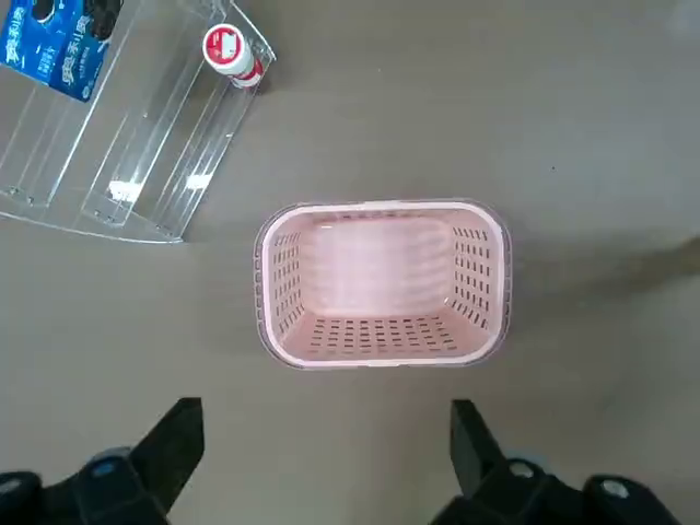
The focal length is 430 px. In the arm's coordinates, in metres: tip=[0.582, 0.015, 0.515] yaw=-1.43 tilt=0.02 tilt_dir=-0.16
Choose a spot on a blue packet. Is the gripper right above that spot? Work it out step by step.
Blue packet: pixel (55, 41)
Going straight down, the gripper lands at: (350, 265)
Offset right in the image ≈ -0.264 m
Offset up in the image ≈ 0.234 m
Image right, in the arm's axes = (cos(yaw), sin(yaw)) = (cos(-1.43), sin(-1.43)) = (0.140, -0.990)
Image up, in the arm's axes = (-sin(yaw), cos(yaw)) = (0.990, 0.140)
Move = offset right × image right + offset up × image up = -0.264 × (0.140, -0.990) + 0.234 × (0.990, 0.140) = (0.195, 0.294) m
New position = tip + move = (0.582, 0.015) + (0.195, 0.294) = (0.777, 0.309) m
Distance to move = √(0.195² + 0.294²) = 0.353 m
Lined up (within 0.02 m)? 0.353 ≥ 0.02, so no
